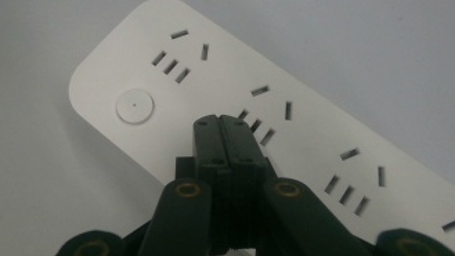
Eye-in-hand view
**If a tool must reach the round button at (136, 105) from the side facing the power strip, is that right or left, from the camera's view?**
right

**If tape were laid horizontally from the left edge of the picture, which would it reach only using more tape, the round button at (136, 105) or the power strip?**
the power strip

